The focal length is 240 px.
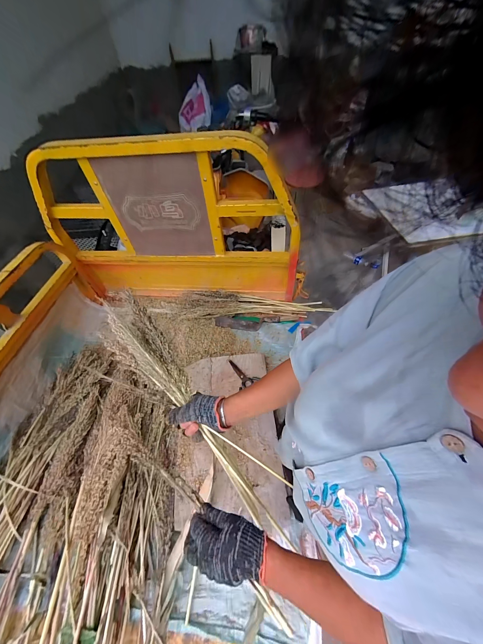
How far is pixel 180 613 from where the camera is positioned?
1.780 feet

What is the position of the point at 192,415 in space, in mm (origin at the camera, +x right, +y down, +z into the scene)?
(-93, 177, 446)

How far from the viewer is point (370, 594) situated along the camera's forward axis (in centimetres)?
21.6

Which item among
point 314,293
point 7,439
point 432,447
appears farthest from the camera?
point 314,293

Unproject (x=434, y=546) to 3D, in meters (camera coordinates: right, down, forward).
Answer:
(0.141, 0.165, 0.172)

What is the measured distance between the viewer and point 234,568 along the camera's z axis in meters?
0.331

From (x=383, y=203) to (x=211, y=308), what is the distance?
1.259 metres

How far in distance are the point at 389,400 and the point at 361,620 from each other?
285 mm

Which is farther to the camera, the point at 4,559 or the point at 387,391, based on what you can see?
the point at 4,559

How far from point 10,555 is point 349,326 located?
1.042 m

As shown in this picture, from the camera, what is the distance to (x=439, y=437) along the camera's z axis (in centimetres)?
17.4

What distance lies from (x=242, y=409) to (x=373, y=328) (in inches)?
11.25

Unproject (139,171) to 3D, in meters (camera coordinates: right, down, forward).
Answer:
(-0.300, -0.444, 0.693)

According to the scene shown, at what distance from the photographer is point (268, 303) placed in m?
1.038

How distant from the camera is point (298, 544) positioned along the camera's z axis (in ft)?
1.960

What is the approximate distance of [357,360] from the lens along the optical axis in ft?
0.877

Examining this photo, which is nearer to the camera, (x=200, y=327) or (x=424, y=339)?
(x=424, y=339)

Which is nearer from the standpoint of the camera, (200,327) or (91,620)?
(91,620)

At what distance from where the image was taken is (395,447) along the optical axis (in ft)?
0.674

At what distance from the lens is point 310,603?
11.86 inches

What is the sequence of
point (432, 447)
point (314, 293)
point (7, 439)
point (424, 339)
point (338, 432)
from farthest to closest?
point (314, 293) > point (7, 439) > point (338, 432) > point (424, 339) > point (432, 447)

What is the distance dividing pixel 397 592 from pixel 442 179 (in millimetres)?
1774

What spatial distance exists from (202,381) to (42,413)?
52.1 cm
